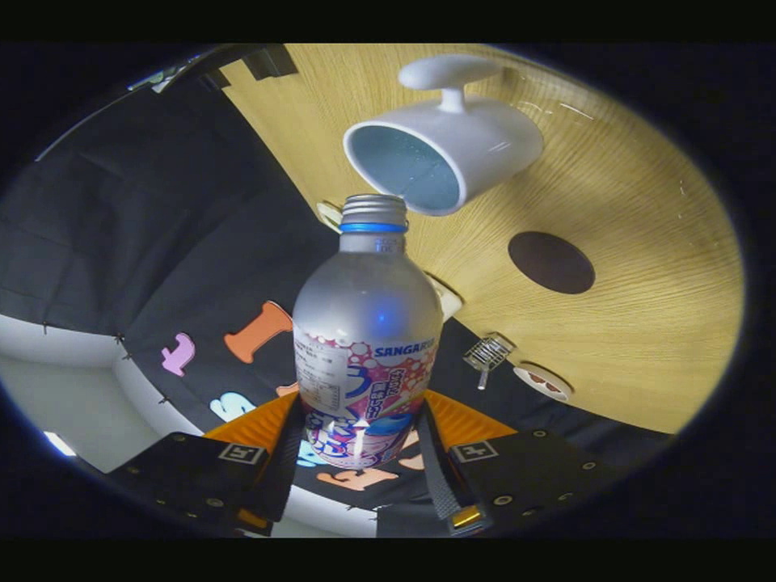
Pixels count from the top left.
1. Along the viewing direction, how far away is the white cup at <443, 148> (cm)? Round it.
8 centimeters
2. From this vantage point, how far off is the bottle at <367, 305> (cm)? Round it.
9 centimeters
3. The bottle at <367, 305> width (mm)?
58 millimeters
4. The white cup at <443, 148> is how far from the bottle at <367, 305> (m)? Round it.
0.08 meters
